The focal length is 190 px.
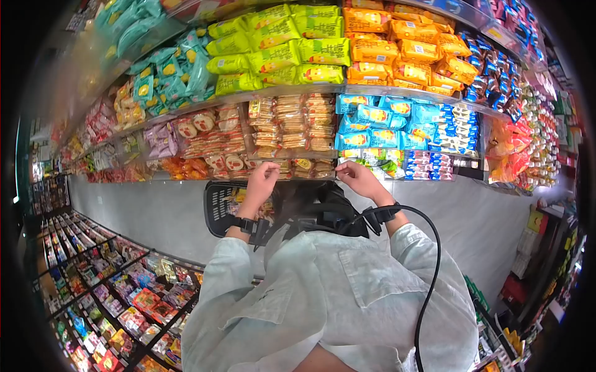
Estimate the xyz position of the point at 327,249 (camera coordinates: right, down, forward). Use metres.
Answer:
(0.052, 0.126, 0.373)

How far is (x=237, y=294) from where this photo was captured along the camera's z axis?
359 mm

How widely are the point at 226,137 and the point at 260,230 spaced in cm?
36.5

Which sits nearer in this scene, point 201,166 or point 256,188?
point 256,188

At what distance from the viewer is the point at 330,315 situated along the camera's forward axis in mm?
211

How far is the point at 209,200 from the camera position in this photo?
115.3 cm

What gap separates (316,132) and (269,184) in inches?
9.36

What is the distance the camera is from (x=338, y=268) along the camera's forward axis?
309 mm

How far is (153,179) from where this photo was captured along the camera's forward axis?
1.00m

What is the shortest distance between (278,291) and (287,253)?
5.28 inches

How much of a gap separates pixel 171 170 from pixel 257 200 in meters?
0.69

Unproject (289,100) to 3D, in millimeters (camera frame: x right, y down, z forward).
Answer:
(-37, -270, 550)

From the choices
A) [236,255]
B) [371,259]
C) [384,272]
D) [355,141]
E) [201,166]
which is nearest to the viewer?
[384,272]

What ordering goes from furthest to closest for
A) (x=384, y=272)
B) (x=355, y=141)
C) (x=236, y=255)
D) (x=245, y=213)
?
(x=355, y=141) → (x=245, y=213) → (x=236, y=255) → (x=384, y=272)

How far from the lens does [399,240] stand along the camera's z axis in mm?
387

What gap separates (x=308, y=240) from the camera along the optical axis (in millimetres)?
400

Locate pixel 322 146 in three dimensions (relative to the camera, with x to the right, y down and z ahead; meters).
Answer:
(0.067, -0.134, 0.605)

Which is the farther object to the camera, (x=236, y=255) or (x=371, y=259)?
(x=236, y=255)

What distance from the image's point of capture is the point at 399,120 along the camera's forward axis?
46.6cm

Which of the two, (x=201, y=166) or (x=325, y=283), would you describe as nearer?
(x=325, y=283)

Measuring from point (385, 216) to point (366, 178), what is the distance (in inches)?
4.19

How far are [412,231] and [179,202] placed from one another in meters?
1.90

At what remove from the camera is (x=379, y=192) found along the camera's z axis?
1.441 ft
